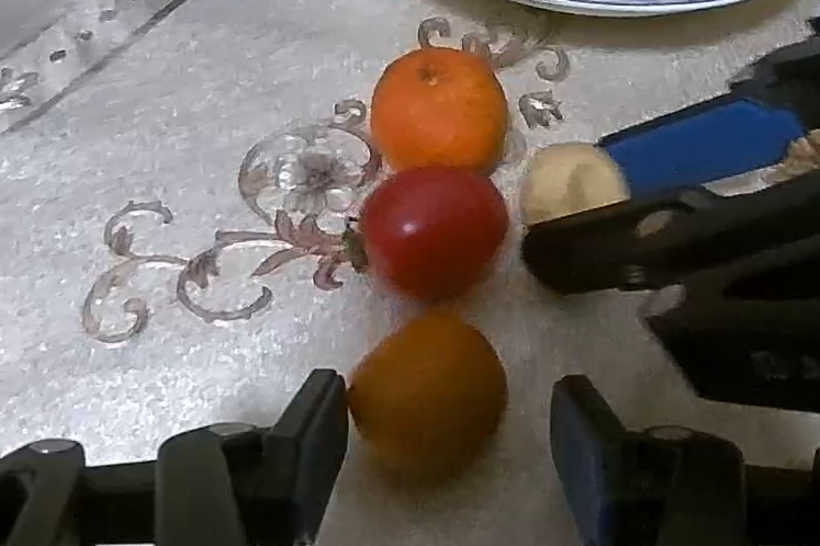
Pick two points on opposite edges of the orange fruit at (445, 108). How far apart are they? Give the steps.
True size ≈ 3.3 cm
Edges: (370, 107), (506, 110)
Size in the image = √((506 − 370)² + (110 − 107)²) = 136 px
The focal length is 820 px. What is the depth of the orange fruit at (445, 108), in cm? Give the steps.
Depth = focal length × true size ÷ size in the image = 820 × 3.3 ÷ 136 = 19.9 cm
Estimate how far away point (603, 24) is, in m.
0.245
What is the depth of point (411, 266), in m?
0.177
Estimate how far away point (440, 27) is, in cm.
24.4
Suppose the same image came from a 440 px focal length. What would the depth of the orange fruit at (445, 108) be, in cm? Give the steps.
Depth = focal length × true size ÷ size in the image = 440 × 3.3 ÷ 136 = 10.7 cm
